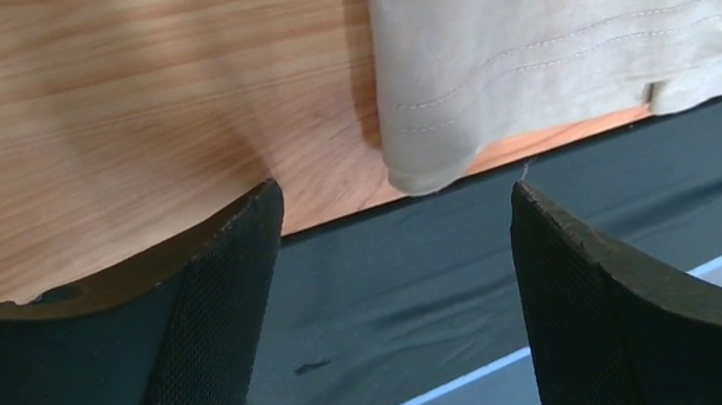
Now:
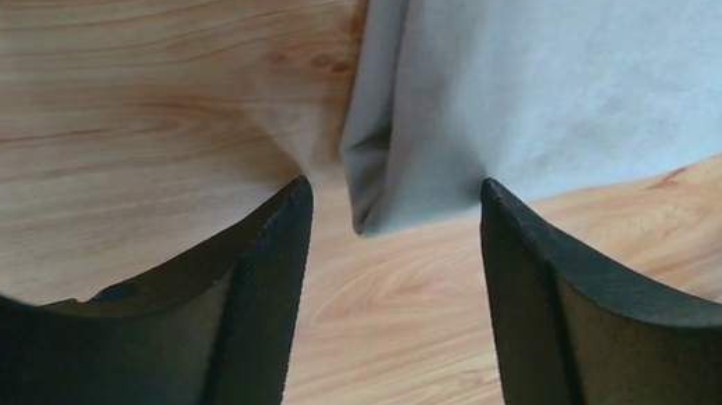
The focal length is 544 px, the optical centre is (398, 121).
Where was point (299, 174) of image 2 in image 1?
moved
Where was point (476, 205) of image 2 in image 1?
on the gripper
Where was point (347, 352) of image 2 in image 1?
out of view
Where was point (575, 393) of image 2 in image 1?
on the gripper
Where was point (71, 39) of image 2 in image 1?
out of view
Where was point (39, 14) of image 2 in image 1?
out of view
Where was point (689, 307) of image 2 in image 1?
on the gripper
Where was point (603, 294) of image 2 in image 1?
on the gripper
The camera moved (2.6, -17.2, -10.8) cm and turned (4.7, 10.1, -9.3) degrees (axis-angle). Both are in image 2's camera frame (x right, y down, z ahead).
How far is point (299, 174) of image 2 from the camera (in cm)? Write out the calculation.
Same point in image 1: it moved, so can't triangulate
Depth by eye ≈ 14.6 cm
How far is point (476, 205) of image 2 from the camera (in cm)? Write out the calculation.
Same point in image 1: it moves with the camera, so can't triangulate
Depth by eye ≈ 16.3 cm
